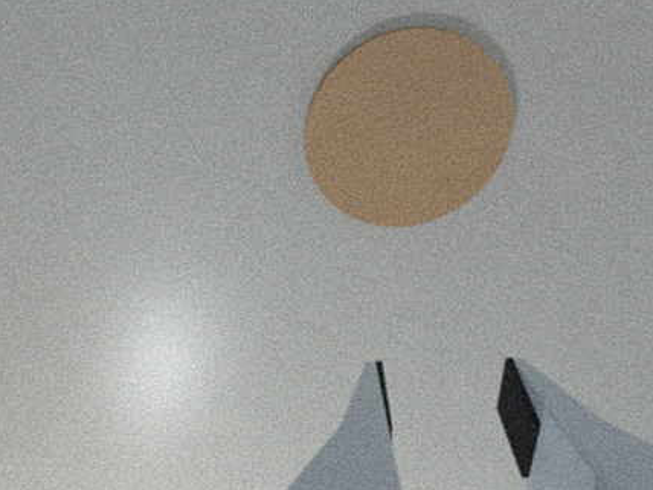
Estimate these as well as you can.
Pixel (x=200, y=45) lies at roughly 25.6 centimetres from the camera.
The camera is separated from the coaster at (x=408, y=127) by 28.5 centimetres.
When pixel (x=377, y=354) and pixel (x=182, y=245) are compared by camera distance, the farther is pixel (x=377, y=354).
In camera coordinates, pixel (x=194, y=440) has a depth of 39.6 centimetres.
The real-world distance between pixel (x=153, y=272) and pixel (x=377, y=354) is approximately 14.7 centimetres.
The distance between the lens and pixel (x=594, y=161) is 31.3 centimetres.
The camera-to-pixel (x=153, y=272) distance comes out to 31.8 centimetres.
